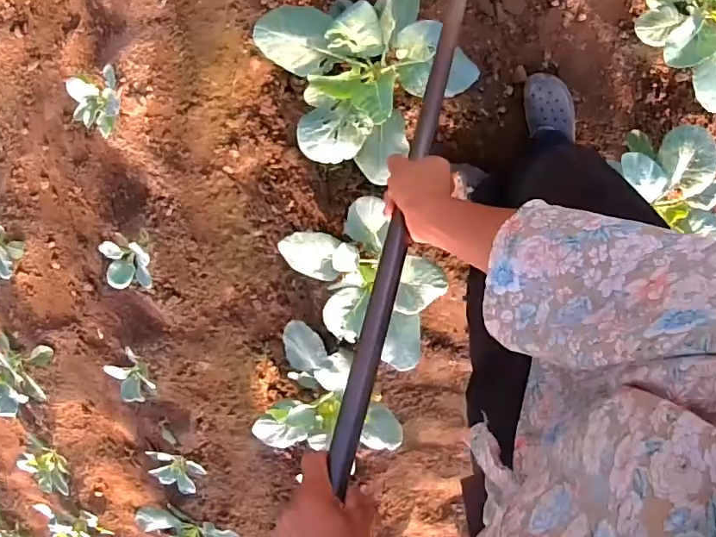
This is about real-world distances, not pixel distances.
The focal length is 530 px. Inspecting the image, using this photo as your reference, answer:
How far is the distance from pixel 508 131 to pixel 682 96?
401 millimetres

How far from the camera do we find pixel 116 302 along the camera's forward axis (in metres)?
1.41

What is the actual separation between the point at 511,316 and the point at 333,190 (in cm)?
78.8

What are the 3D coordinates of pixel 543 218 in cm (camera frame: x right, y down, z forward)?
(13.9, -3.7, 37.8)

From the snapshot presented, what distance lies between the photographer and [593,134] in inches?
40.92

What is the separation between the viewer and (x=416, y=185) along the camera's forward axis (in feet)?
1.78

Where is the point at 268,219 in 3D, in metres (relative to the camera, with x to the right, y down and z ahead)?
(-0.224, -0.120, 1.299)

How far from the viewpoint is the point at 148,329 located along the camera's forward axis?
1.42 m

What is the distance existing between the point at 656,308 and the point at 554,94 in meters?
0.89

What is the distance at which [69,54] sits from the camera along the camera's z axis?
1133 millimetres

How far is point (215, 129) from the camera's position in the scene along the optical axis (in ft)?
3.96

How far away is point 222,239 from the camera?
132.7 cm

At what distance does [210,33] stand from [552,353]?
42.04 inches

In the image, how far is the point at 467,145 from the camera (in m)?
1.11

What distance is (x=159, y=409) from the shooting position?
5.030ft

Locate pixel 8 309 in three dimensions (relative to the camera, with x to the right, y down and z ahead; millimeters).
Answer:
(-1155, 159, 1466)
